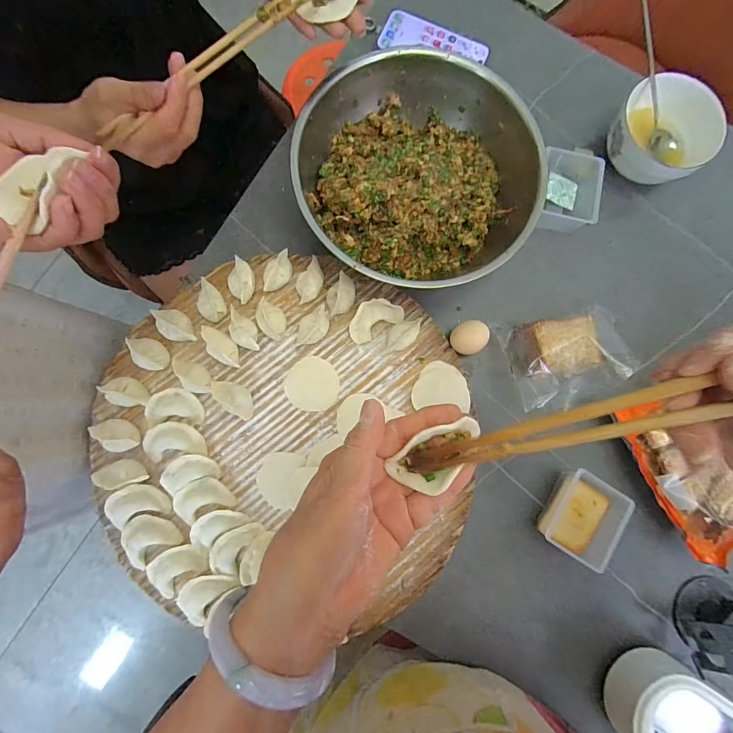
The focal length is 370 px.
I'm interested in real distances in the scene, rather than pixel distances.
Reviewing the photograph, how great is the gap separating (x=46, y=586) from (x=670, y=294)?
1.602 meters

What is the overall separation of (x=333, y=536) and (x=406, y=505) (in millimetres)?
63

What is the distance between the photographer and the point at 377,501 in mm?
227

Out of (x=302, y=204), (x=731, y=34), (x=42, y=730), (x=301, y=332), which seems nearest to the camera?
(x=302, y=204)

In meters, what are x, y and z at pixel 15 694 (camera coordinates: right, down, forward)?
(-0.971, 0.907, 1.017)

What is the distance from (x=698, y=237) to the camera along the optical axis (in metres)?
0.499

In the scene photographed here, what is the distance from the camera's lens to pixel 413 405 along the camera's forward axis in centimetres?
42.9

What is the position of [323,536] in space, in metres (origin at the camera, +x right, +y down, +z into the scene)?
(-0.021, 0.082, 0.178)

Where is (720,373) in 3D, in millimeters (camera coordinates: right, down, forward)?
(161, 3, 167)

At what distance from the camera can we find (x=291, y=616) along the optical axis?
17.8 cm

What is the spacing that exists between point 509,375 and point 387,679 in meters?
0.363

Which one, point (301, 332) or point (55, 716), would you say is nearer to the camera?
point (301, 332)

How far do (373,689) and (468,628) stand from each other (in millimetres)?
120

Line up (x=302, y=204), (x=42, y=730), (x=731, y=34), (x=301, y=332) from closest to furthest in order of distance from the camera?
1. (x=302, y=204)
2. (x=301, y=332)
3. (x=731, y=34)
4. (x=42, y=730)

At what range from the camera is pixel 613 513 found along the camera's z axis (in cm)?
41.7

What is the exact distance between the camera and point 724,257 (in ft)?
1.616

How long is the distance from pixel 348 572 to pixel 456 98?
50.6 centimetres

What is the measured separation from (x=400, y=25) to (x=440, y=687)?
797mm

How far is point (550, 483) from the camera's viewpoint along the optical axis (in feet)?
1.479

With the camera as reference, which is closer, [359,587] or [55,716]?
[359,587]

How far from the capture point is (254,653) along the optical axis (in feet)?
0.582

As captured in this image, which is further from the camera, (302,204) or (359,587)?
(302,204)

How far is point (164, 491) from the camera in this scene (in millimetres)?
407
